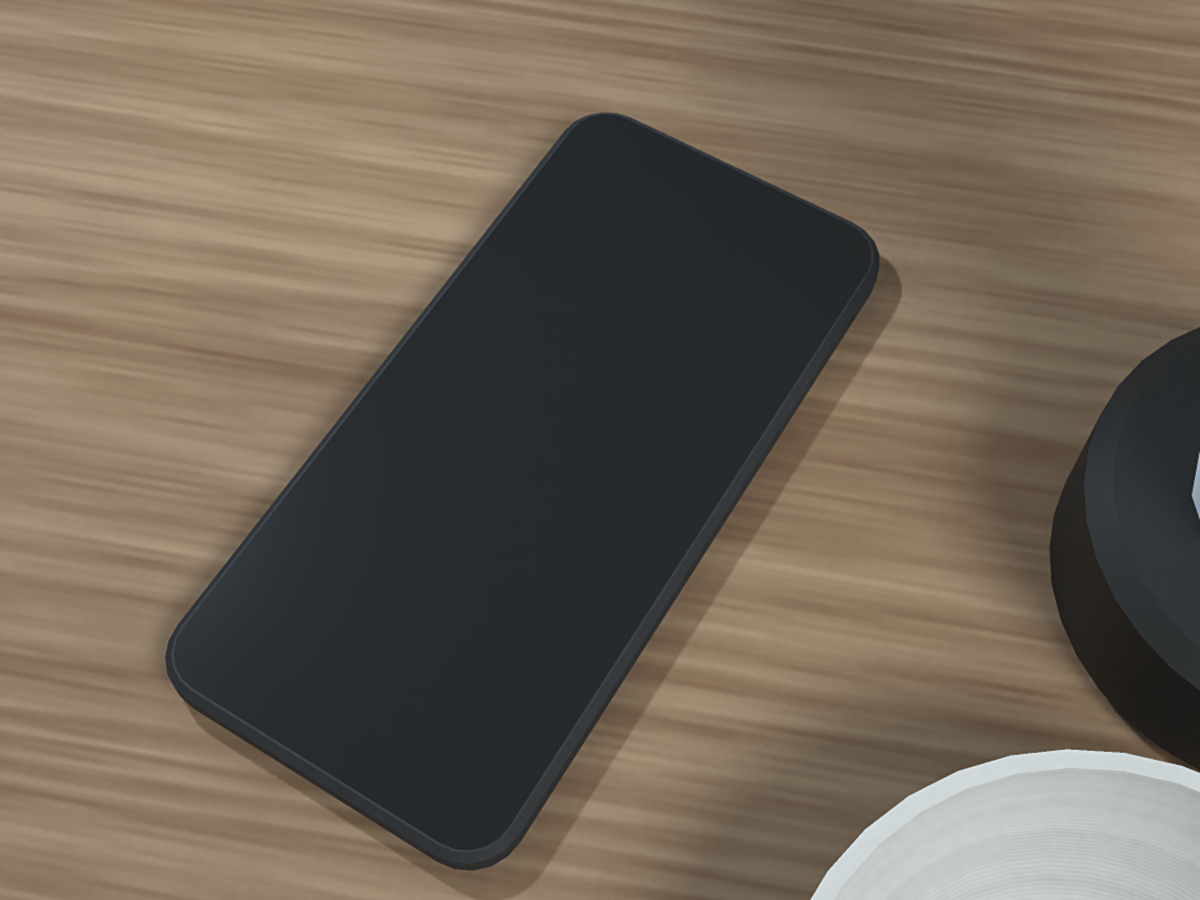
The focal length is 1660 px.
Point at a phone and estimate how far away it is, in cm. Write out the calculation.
Position in the image: (524, 488)
Opposite edges: (376, 371), (691, 573)
Span in pixels = √((691 - 376)² + (573 - 371)²) = 374 px
Actual span ≈ 7.5 cm
Depth = focal length × actual span / span in pixels = 1660 × 7.5 / 374 = 33.3 cm
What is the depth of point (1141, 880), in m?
0.277
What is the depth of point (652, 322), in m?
0.336
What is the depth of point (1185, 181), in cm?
36.1
